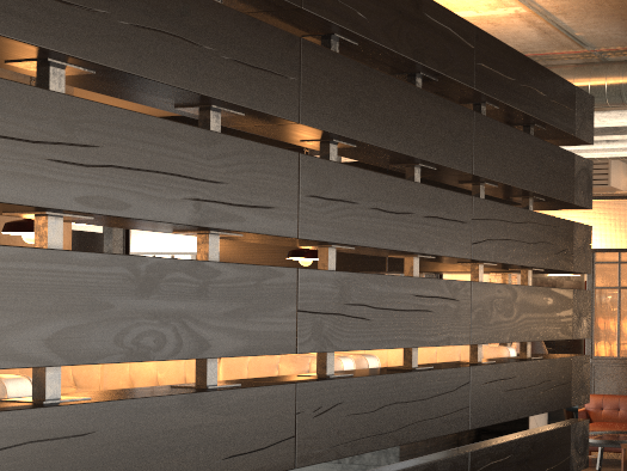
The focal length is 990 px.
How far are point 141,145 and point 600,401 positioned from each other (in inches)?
295

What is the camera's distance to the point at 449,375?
14.4 ft

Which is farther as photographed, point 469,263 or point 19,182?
point 469,263

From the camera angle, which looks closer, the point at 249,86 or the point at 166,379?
the point at 249,86

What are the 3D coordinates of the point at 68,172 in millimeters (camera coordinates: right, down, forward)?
(-565, -147, 2880)

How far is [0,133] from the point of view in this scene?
2738mm

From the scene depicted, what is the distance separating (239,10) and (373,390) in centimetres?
141

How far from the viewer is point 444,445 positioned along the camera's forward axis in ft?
14.6

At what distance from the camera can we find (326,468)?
3762 mm

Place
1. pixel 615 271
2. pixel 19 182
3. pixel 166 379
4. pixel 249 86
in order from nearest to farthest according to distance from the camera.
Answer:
1. pixel 19 182
2. pixel 249 86
3. pixel 166 379
4. pixel 615 271

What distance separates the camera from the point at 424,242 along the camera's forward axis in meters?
4.24

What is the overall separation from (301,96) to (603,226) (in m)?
7.48

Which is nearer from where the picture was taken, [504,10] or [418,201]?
[418,201]

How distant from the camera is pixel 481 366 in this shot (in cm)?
462

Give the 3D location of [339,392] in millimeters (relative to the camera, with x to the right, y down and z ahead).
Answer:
(89, 561, 3742)

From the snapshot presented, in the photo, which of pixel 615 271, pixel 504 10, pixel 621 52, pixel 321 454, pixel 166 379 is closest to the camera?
pixel 321 454

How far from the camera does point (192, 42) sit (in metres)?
3.24

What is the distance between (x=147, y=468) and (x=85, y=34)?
115 centimetres

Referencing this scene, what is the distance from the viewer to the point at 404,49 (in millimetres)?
4150

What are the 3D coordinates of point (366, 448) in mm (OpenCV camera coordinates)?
(183, 795, 3862)

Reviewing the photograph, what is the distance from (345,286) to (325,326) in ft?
0.61

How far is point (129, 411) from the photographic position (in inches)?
118

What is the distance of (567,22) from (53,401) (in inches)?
148
